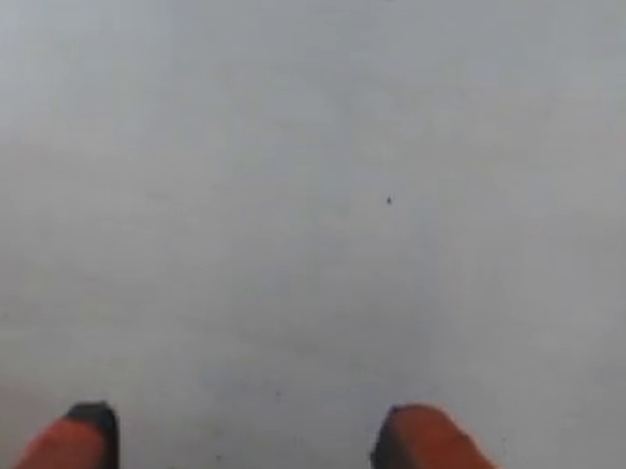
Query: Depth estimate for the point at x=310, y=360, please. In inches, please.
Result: 8.6
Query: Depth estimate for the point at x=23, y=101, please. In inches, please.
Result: 8.6
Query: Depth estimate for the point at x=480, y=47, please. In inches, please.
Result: 7.9
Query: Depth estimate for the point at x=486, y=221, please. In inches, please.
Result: 8.2
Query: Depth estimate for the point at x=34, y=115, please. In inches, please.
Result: 8.6
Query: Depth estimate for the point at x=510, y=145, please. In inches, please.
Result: 8.0
